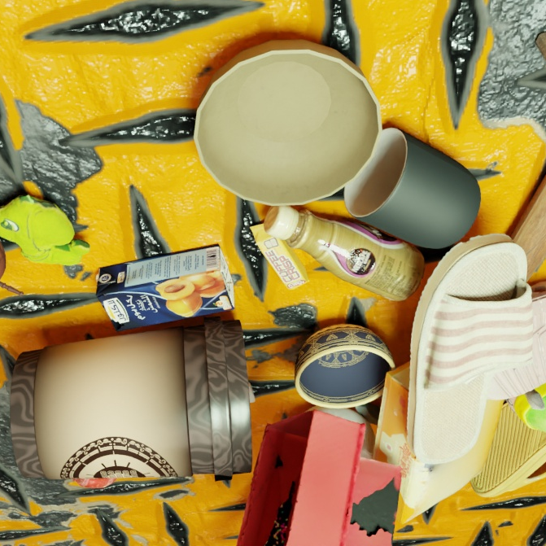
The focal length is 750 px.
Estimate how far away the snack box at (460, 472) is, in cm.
86.8
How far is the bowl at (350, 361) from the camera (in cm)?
84.7
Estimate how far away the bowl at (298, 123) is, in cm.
62.0
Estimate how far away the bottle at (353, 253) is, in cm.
72.7
